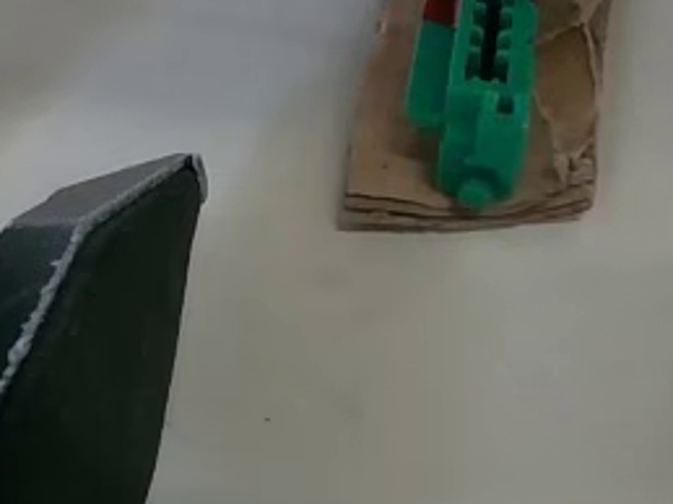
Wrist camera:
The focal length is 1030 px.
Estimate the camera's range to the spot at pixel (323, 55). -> 12.6 cm
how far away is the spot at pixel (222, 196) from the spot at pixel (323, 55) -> 2.3 cm
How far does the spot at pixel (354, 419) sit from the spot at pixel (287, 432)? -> 0.6 cm
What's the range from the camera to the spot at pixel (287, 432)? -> 9.9 cm
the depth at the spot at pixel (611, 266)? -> 10.4 cm
